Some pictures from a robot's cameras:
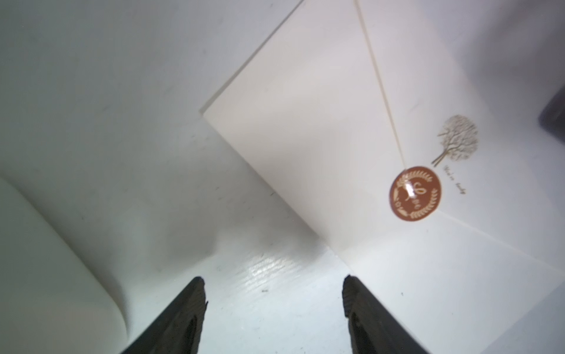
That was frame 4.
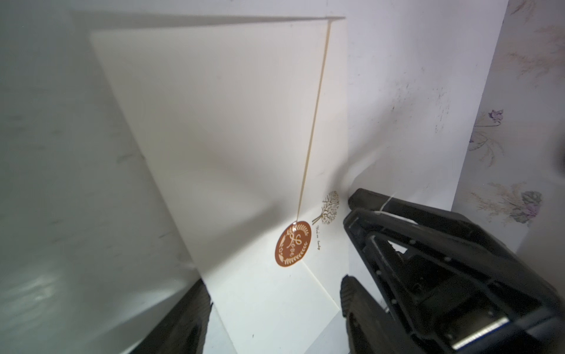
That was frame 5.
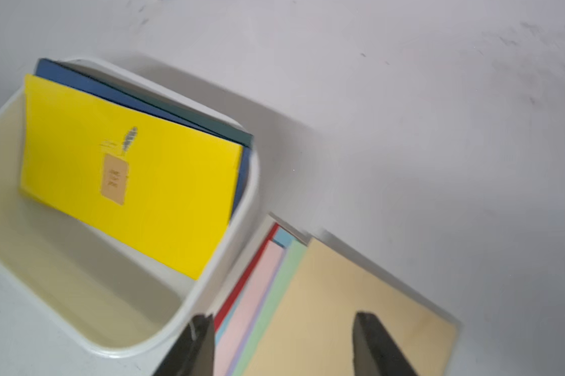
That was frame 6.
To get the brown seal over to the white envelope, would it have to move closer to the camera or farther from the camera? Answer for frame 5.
Closer
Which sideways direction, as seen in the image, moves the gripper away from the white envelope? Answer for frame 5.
Right
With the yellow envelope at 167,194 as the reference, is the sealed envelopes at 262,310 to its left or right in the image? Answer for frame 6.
Right
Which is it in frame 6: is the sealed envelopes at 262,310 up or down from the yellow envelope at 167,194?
Down
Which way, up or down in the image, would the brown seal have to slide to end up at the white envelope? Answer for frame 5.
Up
